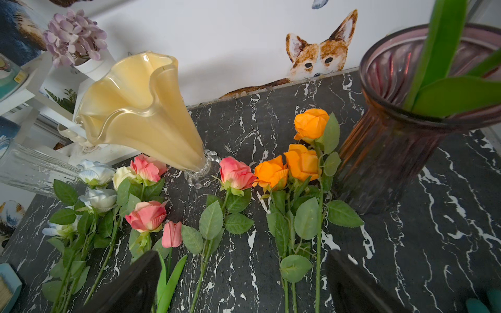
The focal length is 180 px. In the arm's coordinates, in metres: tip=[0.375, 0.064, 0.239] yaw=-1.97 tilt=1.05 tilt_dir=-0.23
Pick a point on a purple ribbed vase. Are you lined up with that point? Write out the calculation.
Purple ribbed vase: at (401, 121)
Going straight down, the gripper lands at: (283, 271)
Offset right in the picture ≈ 0.109 m
Offset up in the picture ≈ 0.078 m
Picture right, in the arm's axes = (cos(yaw), sin(yaw)) = (cos(-1.97), sin(-1.97)) = (-0.389, -0.921)
Picture up, in the arm's axes = (-sin(yaw), cos(yaw)) = (0.921, -0.389)
Move = offset right × picture right + offset up × picture up = 0.109 × (-0.389, -0.921) + 0.078 × (0.921, -0.389) = (0.029, -0.131) m
Target = tip + move = (0.375, 0.064) + (0.029, -0.131) = (0.404, -0.067) m
Length of the move = √(0.029² + (-0.131)²) = 0.134 m
Lined up (within 0.02 m)? 0.134 ≥ 0.02, so no
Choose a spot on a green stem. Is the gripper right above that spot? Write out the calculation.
Green stem: at (439, 54)
Going straight down, the gripper lands at: (283, 271)
Offset right in the picture ≈ 0.124 m
Offset up in the picture ≈ 0.096 m
Picture right, in the arm's axes = (cos(yaw), sin(yaw)) = (cos(-1.97), sin(-1.97)) = (-0.389, -0.921)
Picture up, in the arm's axes = (-sin(yaw), cos(yaw)) = (0.921, -0.389)
Move = offset right × picture right + offset up × picture up = 0.124 × (-0.389, -0.921) + 0.096 × (0.921, -0.389) = (0.040, -0.152) m
Target = tip + move = (0.375, 0.064) + (0.040, -0.152) = (0.415, -0.088) m
Length of the move = √(0.040² + (-0.152)²) = 0.157 m
Lined up (within 0.02 m)? 0.157 ≥ 0.02, so no
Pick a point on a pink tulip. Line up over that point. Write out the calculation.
Pink tulip: at (171, 234)
Going straight down, the gripper lands at: (283, 271)
Offset right in the picture ≈ -0.200 m
Offset up in the picture ≈ 0.057 m
Picture right, in the arm's axes = (cos(yaw), sin(yaw)) = (cos(-1.97), sin(-1.97)) = (-0.389, -0.921)
Picture up, in the arm's axes = (-sin(yaw), cos(yaw)) = (0.921, -0.389)
Move = offset right × picture right + offset up × picture up = -0.200 × (-0.389, -0.921) + 0.057 × (0.921, -0.389) = (0.130, 0.162) m
Target = tip + move = (0.375, 0.064) + (0.130, 0.162) = (0.505, 0.226) m
Length of the move = √(0.130² + 0.162²) = 0.208 m
Lined up before moving (within 0.02 m)? 0.208 ≥ 0.02, so no
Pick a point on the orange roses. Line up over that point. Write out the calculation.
Orange roses: at (302, 161)
Going straight down, the gripper lands at: (283, 271)
Offset right in the picture ≈ 0.053 m
Offset up in the picture ≈ 0.150 m
Picture right, in the arm's axes = (cos(yaw), sin(yaw)) = (cos(-1.97), sin(-1.97)) = (-0.389, -0.921)
Picture up, in the arm's axes = (-sin(yaw), cos(yaw)) = (0.921, -0.389)
Move = offset right × picture right + offset up × picture up = 0.053 × (-0.389, -0.921) + 0.150 × (0.921, -0.389) = (0.118, -0.107) m
Target = tip + move = (0.375, 0.064) + (0.118, -0.107) = (0.493, -0.043) m
Length of the move = √(0.118² + (-0.107)²) = 0.159 m
Lined up before moving (within 0.02 m)? 0.159 ≥ 0.02, so no
